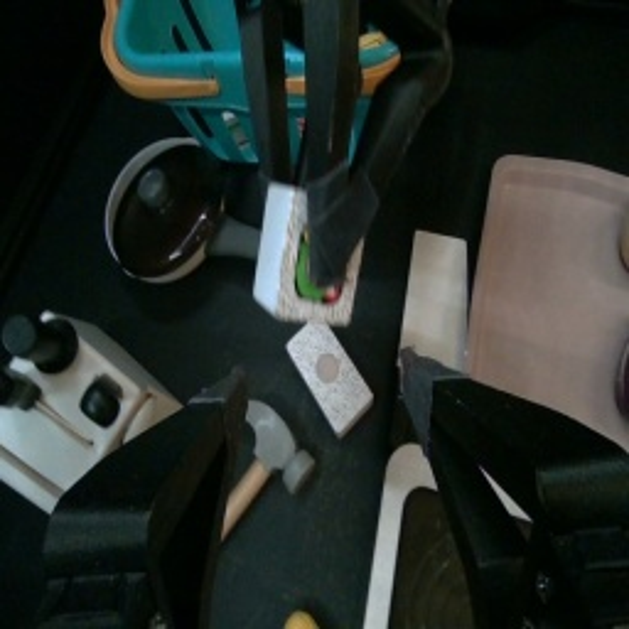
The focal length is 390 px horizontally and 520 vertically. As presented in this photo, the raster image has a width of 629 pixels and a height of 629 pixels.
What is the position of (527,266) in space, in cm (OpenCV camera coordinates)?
(17.6, -3.2, 31.9)

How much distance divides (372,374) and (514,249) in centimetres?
14.7

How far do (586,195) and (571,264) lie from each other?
0.177 feet

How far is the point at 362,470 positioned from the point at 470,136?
0.25 m

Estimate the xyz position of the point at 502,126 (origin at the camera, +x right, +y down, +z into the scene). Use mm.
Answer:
(176, -135, 361)

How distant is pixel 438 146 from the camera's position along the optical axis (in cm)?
35.8

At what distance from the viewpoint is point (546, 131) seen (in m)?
0.36

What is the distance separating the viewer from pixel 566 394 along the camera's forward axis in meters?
0.29

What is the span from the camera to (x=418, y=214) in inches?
13.40

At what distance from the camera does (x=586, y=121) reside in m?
0.35

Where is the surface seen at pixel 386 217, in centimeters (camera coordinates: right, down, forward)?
(6.3, -6.7, 34.3)

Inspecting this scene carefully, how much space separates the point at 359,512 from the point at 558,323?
193 mm

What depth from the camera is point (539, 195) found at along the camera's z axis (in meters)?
0.34

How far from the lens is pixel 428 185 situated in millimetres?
347

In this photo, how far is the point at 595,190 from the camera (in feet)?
1.08

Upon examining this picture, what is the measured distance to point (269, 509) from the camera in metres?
0.28

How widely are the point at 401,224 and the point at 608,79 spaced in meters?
0.23

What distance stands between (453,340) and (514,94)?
0.676 ft
